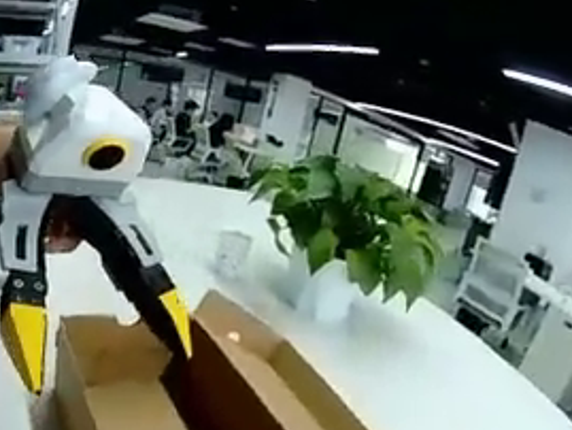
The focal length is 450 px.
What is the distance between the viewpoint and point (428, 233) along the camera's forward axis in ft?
2.631

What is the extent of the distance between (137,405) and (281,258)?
76.1cm

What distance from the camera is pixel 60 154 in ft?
0.778

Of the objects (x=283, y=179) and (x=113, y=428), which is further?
(x=283, y=179)

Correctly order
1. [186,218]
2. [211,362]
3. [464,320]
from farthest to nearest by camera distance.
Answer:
[464,320], [186,218], [211,362]

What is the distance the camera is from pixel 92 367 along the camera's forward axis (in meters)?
0.427

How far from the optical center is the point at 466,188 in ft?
20.020

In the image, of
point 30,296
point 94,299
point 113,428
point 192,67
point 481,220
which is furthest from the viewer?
point 192,67

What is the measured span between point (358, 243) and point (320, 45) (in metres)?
5.460

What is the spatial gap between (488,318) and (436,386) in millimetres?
2702

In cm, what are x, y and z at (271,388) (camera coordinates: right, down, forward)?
(-1.4, 20.5, 51.0)

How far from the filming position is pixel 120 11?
543.2 cm

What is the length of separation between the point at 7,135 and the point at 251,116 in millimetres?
6515

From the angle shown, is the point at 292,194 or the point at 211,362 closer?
the point at 211,362

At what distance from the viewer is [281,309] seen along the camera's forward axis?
833mm

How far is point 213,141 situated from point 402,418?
602.0cm

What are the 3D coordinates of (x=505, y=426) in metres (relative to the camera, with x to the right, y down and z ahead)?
(0.423, 0.332, 0.692)

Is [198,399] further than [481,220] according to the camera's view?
No

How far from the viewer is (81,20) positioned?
5629mm

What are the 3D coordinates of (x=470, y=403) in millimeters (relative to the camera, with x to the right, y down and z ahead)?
(356, 305, 729)

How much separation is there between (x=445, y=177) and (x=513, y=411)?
592.4 cm

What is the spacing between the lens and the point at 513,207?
206.34 inches

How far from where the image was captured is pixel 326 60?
20.657ft
